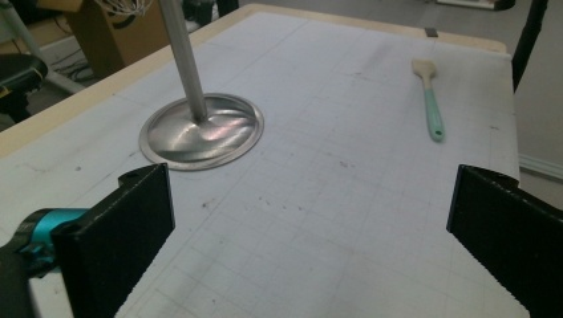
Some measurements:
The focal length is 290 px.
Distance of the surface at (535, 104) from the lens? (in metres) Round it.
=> It's 1.42 metres away.
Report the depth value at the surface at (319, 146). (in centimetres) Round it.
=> Approximately 32 centimetres.
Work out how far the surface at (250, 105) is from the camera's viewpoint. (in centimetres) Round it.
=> 38 centimetres from the camera.
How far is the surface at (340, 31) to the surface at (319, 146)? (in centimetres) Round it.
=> Roughly 34 centimetres in a straight line.
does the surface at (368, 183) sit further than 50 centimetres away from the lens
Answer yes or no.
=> No.
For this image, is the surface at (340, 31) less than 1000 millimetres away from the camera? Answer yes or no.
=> Yes.
